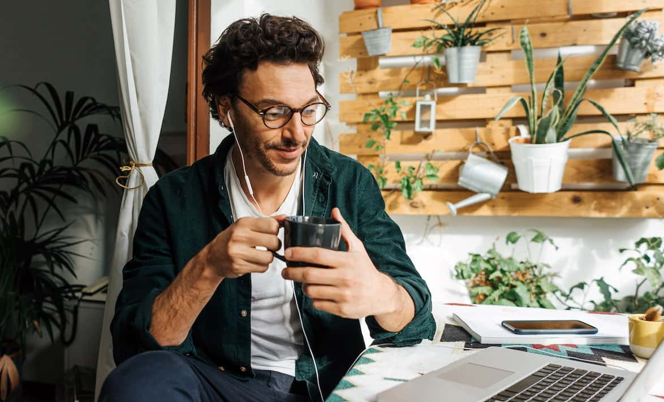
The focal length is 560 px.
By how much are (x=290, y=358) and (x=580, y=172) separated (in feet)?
5.68

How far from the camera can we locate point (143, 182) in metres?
2.04

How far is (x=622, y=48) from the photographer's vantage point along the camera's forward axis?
236 centimetres

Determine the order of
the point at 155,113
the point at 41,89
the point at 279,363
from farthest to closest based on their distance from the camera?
the point at 41,89
the point at 155,113
the point at 279,363

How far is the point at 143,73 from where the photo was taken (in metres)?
1.99

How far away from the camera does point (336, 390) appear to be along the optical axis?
2.83 ft

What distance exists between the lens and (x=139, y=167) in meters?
2.06

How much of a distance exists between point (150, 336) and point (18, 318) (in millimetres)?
1524

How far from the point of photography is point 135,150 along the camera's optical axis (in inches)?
80.8

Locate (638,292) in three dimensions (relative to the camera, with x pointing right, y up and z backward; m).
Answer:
(1.40, -0.42, -2.56)

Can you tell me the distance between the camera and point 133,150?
6.75 ft

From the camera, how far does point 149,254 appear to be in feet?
4.47

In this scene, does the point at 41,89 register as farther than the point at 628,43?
Yes

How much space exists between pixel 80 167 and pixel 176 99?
2.06 ft

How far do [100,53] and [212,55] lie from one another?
144cm

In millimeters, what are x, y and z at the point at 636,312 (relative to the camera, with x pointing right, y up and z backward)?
(1337, -490, -2464)

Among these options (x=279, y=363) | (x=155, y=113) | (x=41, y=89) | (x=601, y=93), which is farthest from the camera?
(x=41, y=89)

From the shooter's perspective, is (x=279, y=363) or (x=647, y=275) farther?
(x=647, y=275)

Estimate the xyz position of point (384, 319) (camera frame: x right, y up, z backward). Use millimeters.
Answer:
(102, -230, -1087)

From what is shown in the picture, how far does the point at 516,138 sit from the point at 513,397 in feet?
6.03

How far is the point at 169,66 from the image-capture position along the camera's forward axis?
6.90ft

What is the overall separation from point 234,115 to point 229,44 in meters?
0.18

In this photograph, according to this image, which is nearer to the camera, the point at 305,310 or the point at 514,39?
the point at 305,310
